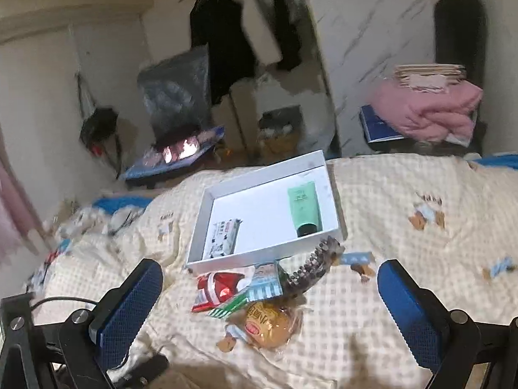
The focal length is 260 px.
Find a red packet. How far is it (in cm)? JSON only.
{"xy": [216, 289], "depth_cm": 36.8}
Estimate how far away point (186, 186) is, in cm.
64.6
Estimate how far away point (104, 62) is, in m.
1.54
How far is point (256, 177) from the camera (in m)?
0.54
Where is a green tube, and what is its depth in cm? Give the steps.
Position in the image: (303, 207)
Edge pixels: (290, 211), (319, 206)
Apparent span = sqrt((319 - 290)**2 + (211 - 206)**2) = 29 px
Real span ~ 4.9 cm
Depth = focal length * real span / apparent span = 260 * 4.9 / 29 = 43.9 cm
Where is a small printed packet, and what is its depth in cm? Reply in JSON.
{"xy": [222, 237], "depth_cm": 45.8}
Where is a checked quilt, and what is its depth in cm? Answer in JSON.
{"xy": [456, 233], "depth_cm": 34.8}
